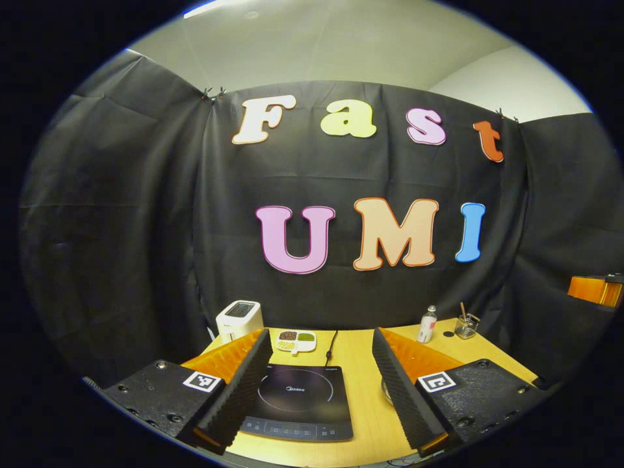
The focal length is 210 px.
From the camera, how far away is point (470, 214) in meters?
0.72

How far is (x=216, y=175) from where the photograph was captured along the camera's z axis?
0.84m

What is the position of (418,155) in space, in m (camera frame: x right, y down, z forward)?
(0.452, -0.385, 0.747)

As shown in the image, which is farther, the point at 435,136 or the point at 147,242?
the point at 435,136

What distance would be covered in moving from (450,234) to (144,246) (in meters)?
1.19

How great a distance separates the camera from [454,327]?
0.70m

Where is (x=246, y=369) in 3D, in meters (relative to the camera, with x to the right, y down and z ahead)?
(-0.038, 0.085, 0.089)

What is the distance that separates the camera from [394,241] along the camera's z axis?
0.76 m

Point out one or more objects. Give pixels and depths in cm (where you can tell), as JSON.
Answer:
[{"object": "tabletop", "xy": [362, 389], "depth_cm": 43.3}, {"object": "wire basket", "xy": [466, 325]}, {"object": "black induction cooktop", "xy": [299, 401]}, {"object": "white toaster", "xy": [239, 318], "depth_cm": 63.3}, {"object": "small bottle", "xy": [427, 324], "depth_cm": 62.3}]

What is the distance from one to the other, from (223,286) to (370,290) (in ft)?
2.09

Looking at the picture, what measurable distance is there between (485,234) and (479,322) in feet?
1.50

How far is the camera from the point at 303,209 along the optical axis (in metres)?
0.80

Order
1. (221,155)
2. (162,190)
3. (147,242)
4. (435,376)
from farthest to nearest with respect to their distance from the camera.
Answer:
(221,155) > (162,190) > (147,242) > (435,376)

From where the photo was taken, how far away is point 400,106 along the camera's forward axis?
754 mm

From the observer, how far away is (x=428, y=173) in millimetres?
743

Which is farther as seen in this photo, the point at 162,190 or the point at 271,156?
the point at 271,156

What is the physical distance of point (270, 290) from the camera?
0.82m

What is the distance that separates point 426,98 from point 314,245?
3.391 feet
